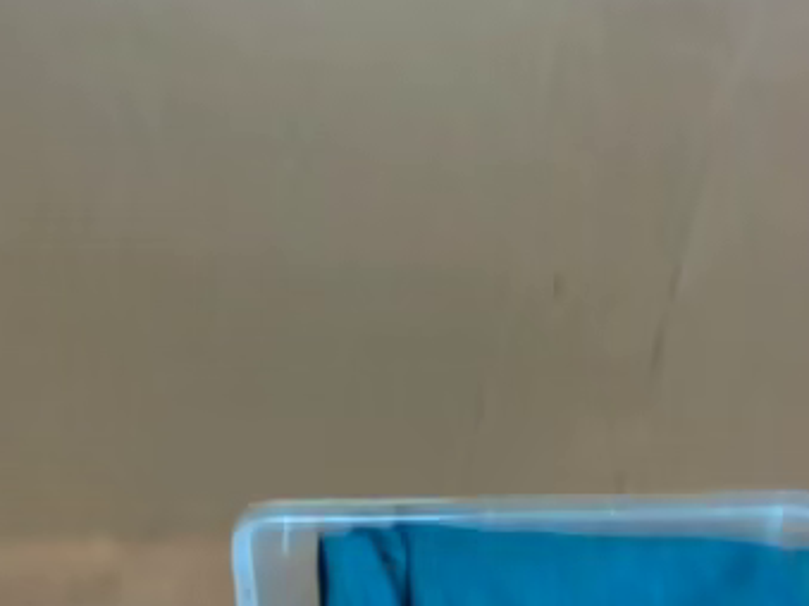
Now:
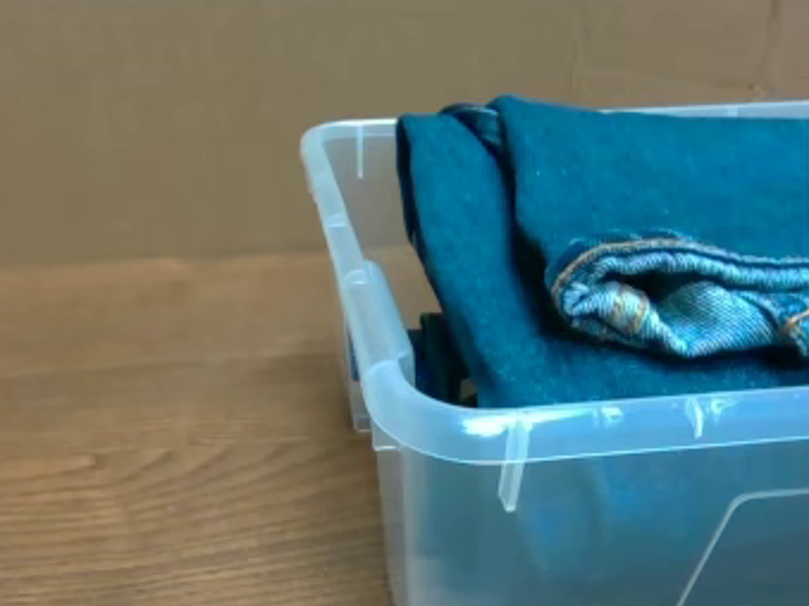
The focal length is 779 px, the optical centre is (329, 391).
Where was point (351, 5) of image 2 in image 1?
[291, 345]
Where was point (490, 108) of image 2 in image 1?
[401, 549]
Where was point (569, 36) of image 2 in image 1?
[481, 379]
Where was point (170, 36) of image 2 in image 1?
[123, 358]
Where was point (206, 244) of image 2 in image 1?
[138, 527]
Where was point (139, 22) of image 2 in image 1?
[96, 345]
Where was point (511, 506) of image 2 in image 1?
out of view
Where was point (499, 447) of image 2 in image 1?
out of view
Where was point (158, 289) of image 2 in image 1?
[88, 583]
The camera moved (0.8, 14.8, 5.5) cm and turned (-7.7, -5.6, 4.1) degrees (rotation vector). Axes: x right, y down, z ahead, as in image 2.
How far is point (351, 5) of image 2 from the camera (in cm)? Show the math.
Same point in image 1: (291, 345)
Lens distortion: small
Without the rotation = (291, 345) rotated by (7.7, 5.6, -4.1) degrees = (360, 239)
Shift in y = 239 - 5 = 234 px
Pixels from centre = 239 - 391 = -152 px
Depth = (focal length * move down - pixels from centre * move ahead) / shift = (779 * 14.8 - (-152) * 5.5) / 234 = (11529.2 - (-836)) / 234 = 12365.2 / 234 = 52.8 cm
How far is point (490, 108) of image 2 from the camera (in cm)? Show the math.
Same point in image 1: (401, 549)
Lens distortion: small
Without the rotation = (401, 549) rotated by (7.7, 5.6, -4.1) degrees = (484, 436)
Shift in y = 436 - 108 = 328 px
Pixels from centre = 436 - 391 = 45 px
Depth = (focal length * move down - pixels from centre * move ahead) / shift = (779 * 14.8 - 45 * 5.5) / 328 = (11529.2 - 247.5) / 328 = 11281.7 / 328 = 34.4 cm
